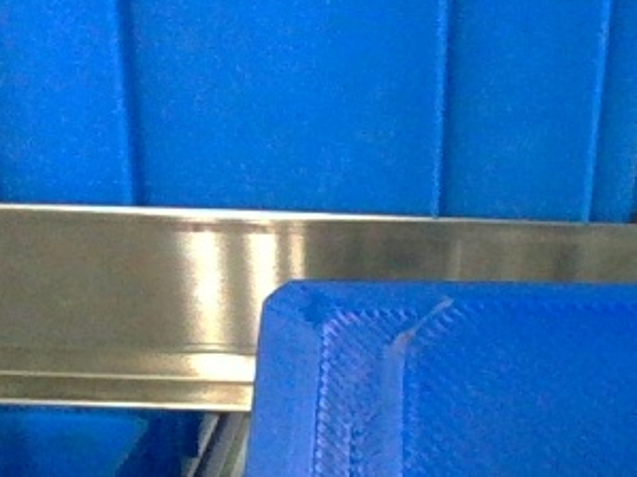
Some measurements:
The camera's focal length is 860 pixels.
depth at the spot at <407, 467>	2 in
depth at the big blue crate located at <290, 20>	14 in
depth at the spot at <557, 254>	15 in
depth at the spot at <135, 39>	15 in
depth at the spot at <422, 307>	3 in
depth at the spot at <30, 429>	41 in
